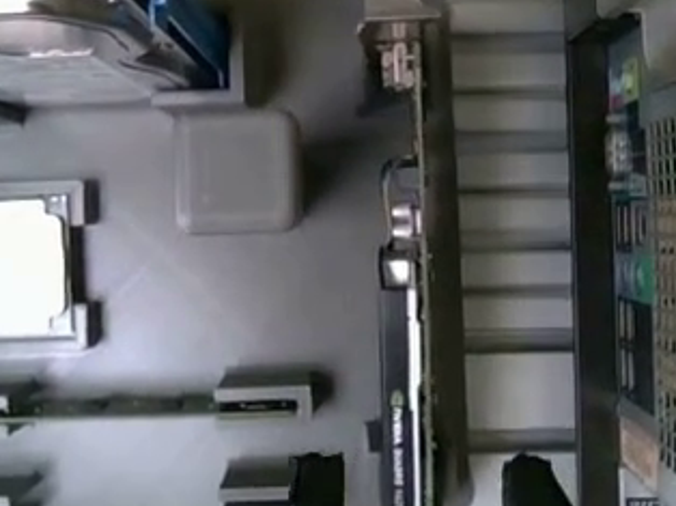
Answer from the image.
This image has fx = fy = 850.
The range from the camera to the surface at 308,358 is 34.0 centimeters.
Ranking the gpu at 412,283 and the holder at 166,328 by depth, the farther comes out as the holder.
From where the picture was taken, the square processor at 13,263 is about 32.4 centimeters away.
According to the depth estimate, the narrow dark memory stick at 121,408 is 32.7 centimeters from the camera.
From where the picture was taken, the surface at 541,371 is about 34.2 centimeters away.
